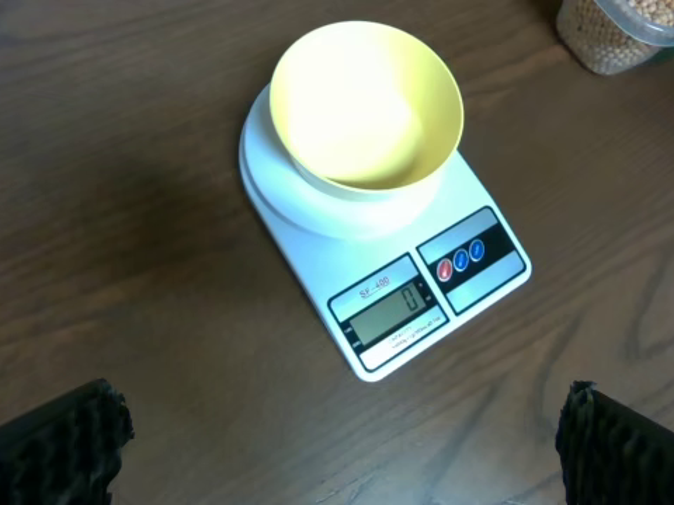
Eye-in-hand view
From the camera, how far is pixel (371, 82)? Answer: 13 inches
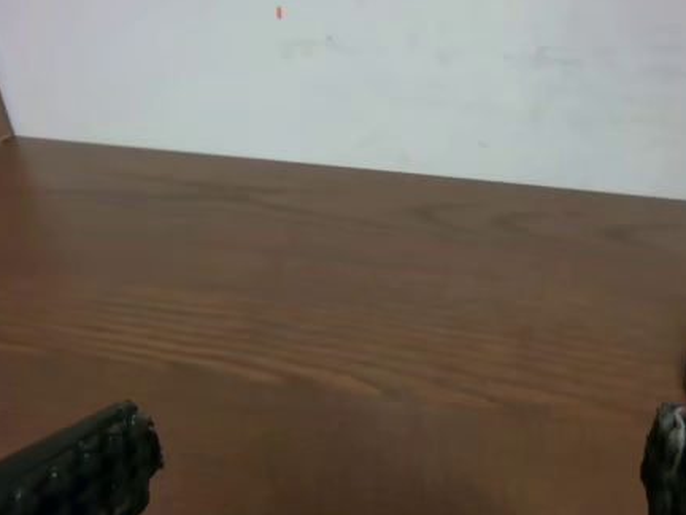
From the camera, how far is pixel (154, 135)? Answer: 26 inches
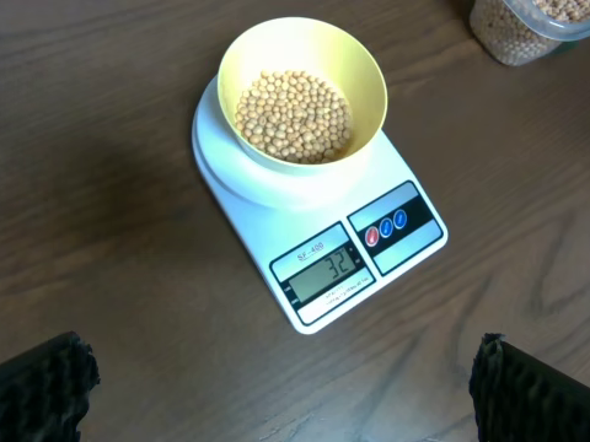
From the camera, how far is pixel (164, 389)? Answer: 11 inches
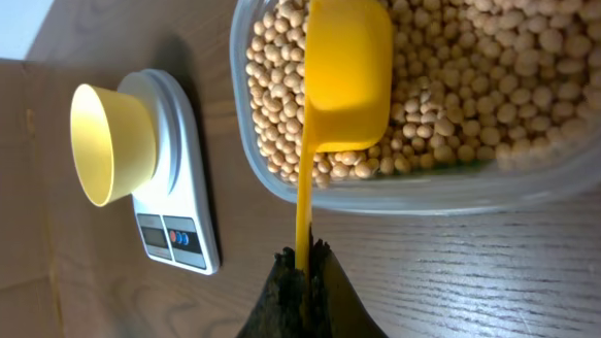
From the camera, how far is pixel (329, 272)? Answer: 3 inches
